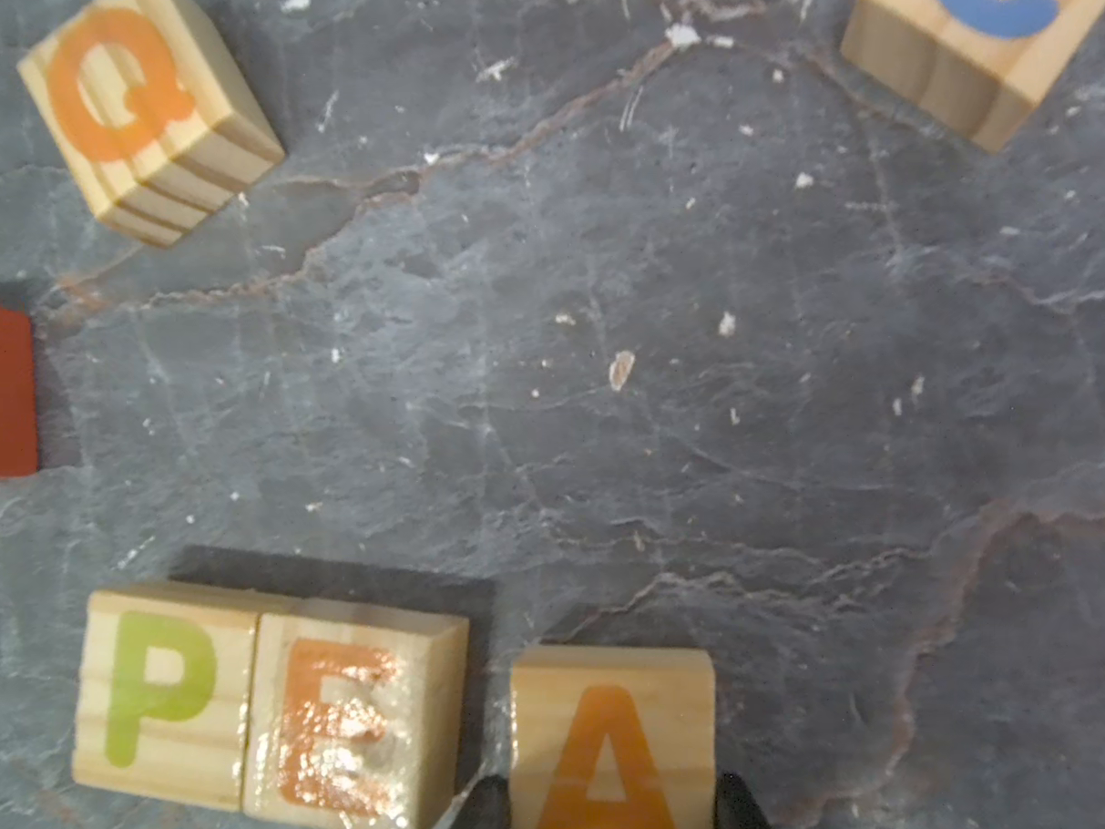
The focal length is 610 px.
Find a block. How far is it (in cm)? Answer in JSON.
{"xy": [614, 711], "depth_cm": 8.6}
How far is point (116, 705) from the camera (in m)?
0.10
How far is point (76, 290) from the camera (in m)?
0.12
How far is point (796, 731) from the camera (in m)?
0.10
